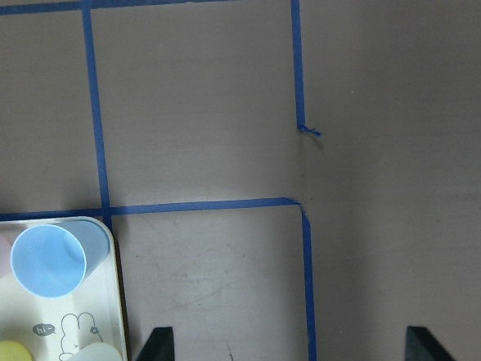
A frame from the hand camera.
[request] How far apart are the jaw tips and the blue cup? Round it. Answer in a sentence.
[reply] The blue cup sits 15 inches from the gripper's fingertips.
